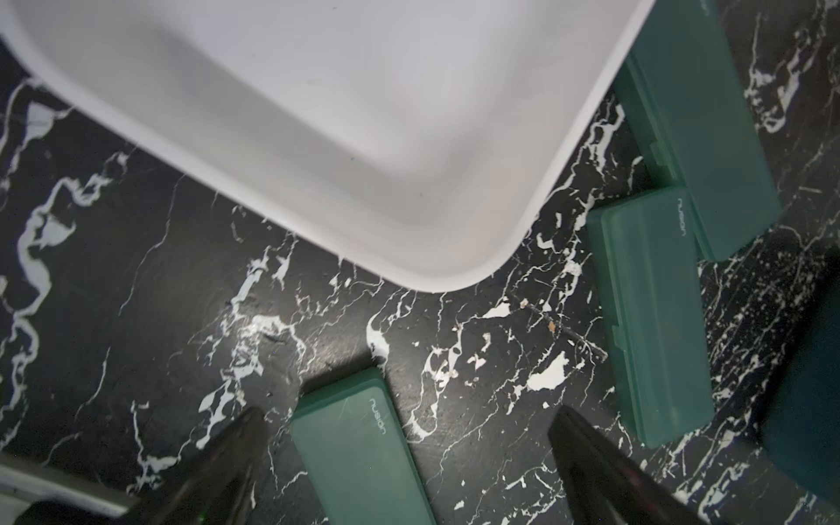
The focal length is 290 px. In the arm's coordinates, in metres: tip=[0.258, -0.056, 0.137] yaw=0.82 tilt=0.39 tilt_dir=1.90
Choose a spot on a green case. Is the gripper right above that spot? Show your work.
Green case: at (348, 438)
Going straight down, the gripper lands at: (378, 305)
Error right in the image ≈ -0.025 m
Error up in the image ≈ -0.082 m
Image right, in the arm's axes = (cos(yaw), sin(yaw)) = (cos(0.82), sin(0.82)) = (0.682, 0.731)
Image up, in the arm's axes = (-sin(yaw), cos(yaw)) = (-0.731, 0.682)
Move = error right × image right + error up × image up = -0.025 × (0.682, 0.731) + (-0.082) × (-0.731, 0.682) = (0.043, -0.074) m
Target = tip + move = (0.258, -0.056) + (0.043, -0.074) = (0.301, -0.130) m
Distance to move = √(0.043² + (-0.074)²) = 0.086 m
Lined up (within 0.02 m)? 0.086 ≥ 0.02, so no
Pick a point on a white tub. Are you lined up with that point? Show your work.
White tub: at (389, 123)
Going straight down, the gripper lands at: (378, 305)
Error right in the image ≈ 0.008 m
Error up in the image ≈ 0.121 m
Image right, in the arm's axes = (cos(yaw), sin(yaw)) = (cos(0.82), sin(0.82)) = (0.682, 0.731)
Image up, in the arm's axes = (-sin(yaw), cos(yaw)) = (-0.731, 0.682)
Move = error right × image right + error up × image up = 0.008 × (0.682, 0.731) + 0.121 × (-0.731, 0.682) = (-0.083, 0.088) m
Target = tip + move = (0.258, -0.056) + (-0.083, 0.088) = (0.175, 0.032) m
Distance to move = √((-0.083)² + 0.088²) = 0.121 m
Lined up (within 0.02 m)? 0.121 ≥ 0.02, so no
